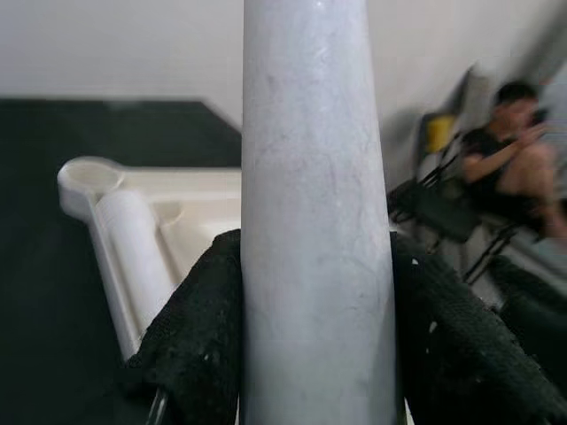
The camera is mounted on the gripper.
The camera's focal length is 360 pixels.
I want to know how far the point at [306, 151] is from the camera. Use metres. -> I'd estimate 0.076 metres.
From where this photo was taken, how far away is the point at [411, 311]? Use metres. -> 0.071 metres, roughly.
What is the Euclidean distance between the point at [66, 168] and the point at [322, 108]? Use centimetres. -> My estimate is 36.8 centimetres.
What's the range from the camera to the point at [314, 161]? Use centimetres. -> Roughly 7.6 centimetres.
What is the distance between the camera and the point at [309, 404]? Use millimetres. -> 68 millimetres from the camera.
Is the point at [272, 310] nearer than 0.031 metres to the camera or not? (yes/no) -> No
